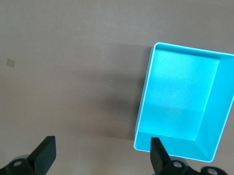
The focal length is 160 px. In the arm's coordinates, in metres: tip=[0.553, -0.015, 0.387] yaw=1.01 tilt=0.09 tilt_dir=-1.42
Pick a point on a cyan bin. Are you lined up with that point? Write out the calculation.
Cyan bin: pixel (227, 107)
Spot straight below the gripper: (118, 80)
Gap right in the picture ≈ 0.304 m
Gap up in the picture ≈ -0.063 m
Picture right, in the arm's axes = (cos(yaw), sin(yaw)) = (cos(1.01), sin(1.01)) = (0.532, 0.847)
Picture up, in the arm's axes = (-sin(yaw), cos(yaw)) = (-0.847, 0.532)
Move = gap right × picture right + gap up × picture up = 0.304 × (0.532, 0.847) + (-0.063) × (-0.847, 0.532) = (0.215, 0.224) m
Goal = tip + move = (0.553, -0.015) + (0.215, 0.224) = (0.768, 0.209) m
Distance to move = √(0.215² + 0.224²) = 0.310 m
Lined up (within 0.02 m)? 0.310 ≥ 0.02, so no
